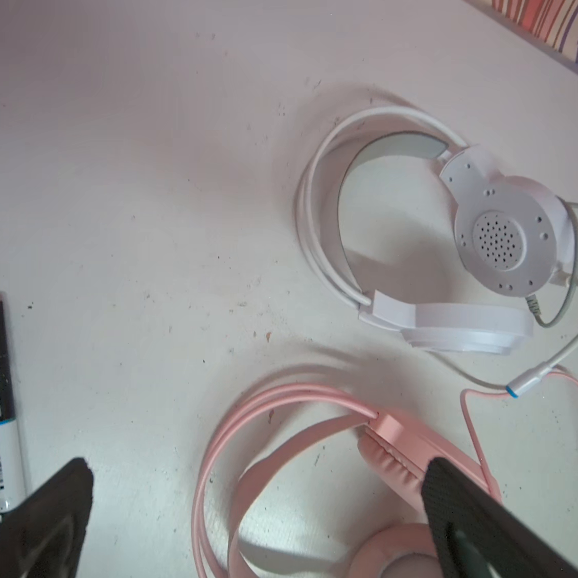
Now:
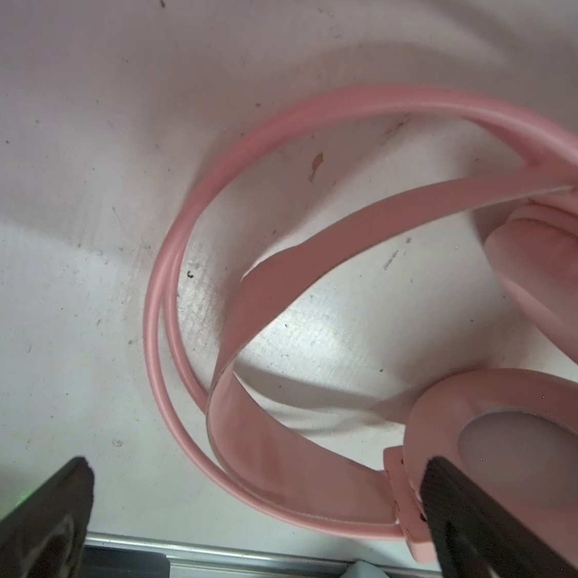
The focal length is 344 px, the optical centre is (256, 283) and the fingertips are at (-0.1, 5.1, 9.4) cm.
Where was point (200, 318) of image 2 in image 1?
[216, 508]
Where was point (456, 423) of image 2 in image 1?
[377, 570]
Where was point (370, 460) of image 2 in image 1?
out of view
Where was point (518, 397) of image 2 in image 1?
[411, 542]
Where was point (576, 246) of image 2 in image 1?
[377, 446]
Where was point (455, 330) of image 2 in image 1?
[366, 501]
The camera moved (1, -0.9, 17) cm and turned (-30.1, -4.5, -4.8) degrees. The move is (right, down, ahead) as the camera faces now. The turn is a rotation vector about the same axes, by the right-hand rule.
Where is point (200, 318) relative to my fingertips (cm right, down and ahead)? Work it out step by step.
In image 1: (216, 508)
Lens distortion: small
Corrected for the turn = (216, 508) rotated by (30.1, 4.5, 4.8) degrees = (239, 299)
Parallax in x = 239 - 200 = 39 px
Pixels from centre = 239 - 256 = -17 px
Depth = (focal length × move right - pixels from centre × move ahead) / parallax = (344 × 1 - (-17) × 17) / 39 = (344 - (-289)) / 39 = 633 / 39 = 16.2 cm
Right of the camera ≈ -2.6 cm
Down from the camera ≈ 1.5 cm
Offset = (right, down, depth) - fingertips = (-2.6, 1.5, 16.2) - (-0.1, 5.1, 9.4) = (-2.5, -3.6, 6.8) cm
Would the fingertips close on that exact spot? no
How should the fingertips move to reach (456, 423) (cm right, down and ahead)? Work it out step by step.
In image 1: (377, 570)
Lens distortion: small
Corrected for the turn = (377, 570) rotated by (30.1, 4.5, 4.8) degrees = (364, 353)
Parallax in x = 364 - 456 = -92 px
Pixels from centre = 364 - 256 = 108 px
Depth = (focal length × move right - pixels from centre × move ahead) / parallax = (344 × 1 - 108 × 17) / (-92) = (344 - 1836) / (-92) = -1492 / (-92) = 16.2 cm
Right of the camera ≈ 9.4 cm
Down from the camera ≈ 6.2 cm
Offset = (right, down, depth) - fingertips = (9.4, 6.2, 16.2) - (-0.1, 5.1, 9.4) = (9.5, 1.1, 6.8) cm
Would the fingertips close on that exact spot? no
